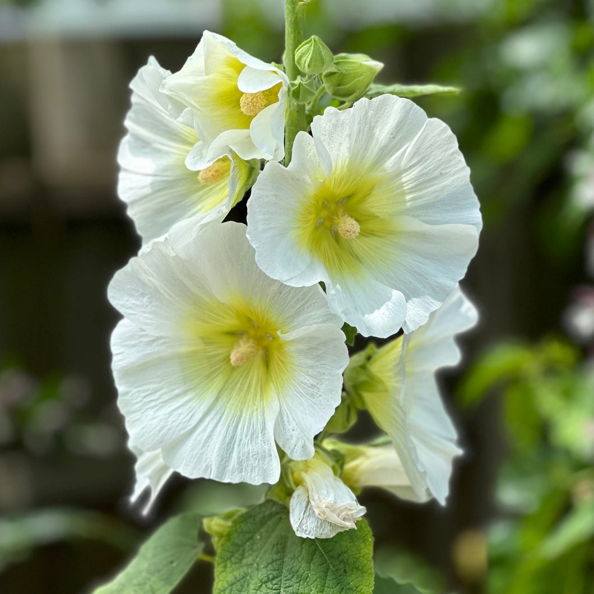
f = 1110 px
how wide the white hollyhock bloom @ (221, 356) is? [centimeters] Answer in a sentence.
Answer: The breadth of the white hollyhock bloom @ (221, 356) is about 8.8 cm.
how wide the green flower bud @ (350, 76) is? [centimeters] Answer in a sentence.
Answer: The breadth of the green flower bud @ (350, 76) is about 1.8 cm.
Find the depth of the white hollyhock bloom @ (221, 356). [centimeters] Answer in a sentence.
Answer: The white hollyhock bloom @ (221, 356) has a depth from the camera of 44.6 cm.
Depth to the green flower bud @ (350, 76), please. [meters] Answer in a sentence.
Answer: Along the camera's viewing axis, the green flower bud @ (350, 76) is 0.422 m out.
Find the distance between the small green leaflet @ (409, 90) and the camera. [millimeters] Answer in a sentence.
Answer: The z-distance from the camera to the small green leaflet @ (409, 90) is 436 mm.
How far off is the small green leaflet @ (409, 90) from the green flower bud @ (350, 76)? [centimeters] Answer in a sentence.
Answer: The vector from the green flower bud @ (350, 76) to the small green leaflet @ (409, 90) has a length of 2.8 cm.
